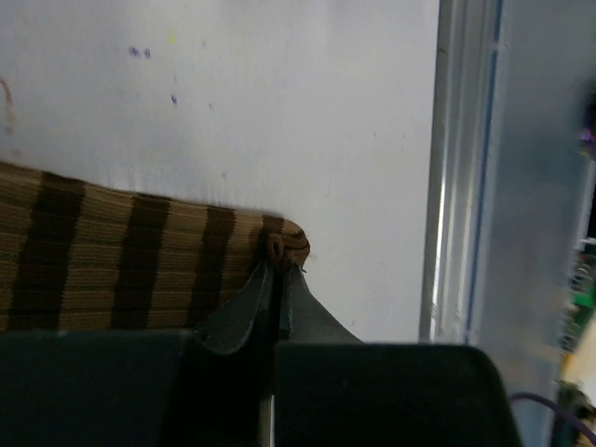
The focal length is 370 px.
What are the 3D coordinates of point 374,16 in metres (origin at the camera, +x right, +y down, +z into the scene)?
(0.038, -0.102, 0.175)

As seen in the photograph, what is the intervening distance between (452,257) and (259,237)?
193mm

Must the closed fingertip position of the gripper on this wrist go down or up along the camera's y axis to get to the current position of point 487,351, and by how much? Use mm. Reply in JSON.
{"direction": "down", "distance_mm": 114}

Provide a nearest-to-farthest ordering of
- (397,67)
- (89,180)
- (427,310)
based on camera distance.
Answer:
(89,180) < (397,67) < (427,310)

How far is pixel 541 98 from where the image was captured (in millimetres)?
359

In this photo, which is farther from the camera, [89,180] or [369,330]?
[369,330]

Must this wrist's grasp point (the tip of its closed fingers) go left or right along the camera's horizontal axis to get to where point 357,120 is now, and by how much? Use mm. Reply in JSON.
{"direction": "right", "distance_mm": 36}

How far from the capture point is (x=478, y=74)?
10.15 inches

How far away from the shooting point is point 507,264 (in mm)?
373

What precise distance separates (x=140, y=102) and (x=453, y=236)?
0.239 m

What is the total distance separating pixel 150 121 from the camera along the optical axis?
112 mm

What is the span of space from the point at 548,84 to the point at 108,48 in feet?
1.384

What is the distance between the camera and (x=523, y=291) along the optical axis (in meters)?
0.436

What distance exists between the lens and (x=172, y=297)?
0.402 ft

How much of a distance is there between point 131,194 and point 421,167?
178 millimetres

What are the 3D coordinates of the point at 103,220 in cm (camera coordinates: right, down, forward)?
(-5.6, -0.2, 10.5)

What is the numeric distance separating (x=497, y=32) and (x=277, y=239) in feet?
0.809

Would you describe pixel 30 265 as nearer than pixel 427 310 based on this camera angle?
Yes

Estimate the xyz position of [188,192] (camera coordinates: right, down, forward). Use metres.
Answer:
(-0.037, -0.012, 0.125)

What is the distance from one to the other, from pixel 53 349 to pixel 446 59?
0.837 feet

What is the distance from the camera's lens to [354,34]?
0.549 ft

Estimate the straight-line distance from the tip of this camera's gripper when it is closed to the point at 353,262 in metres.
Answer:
0.061

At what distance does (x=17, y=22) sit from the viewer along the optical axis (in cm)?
8.7

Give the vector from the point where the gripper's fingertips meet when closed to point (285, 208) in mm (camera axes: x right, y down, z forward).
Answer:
(1, -25, 8)

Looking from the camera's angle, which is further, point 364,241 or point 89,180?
point 364,241

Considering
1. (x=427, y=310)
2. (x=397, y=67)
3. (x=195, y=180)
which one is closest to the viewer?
(x=195, y=180)

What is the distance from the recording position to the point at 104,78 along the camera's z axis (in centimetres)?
10.1
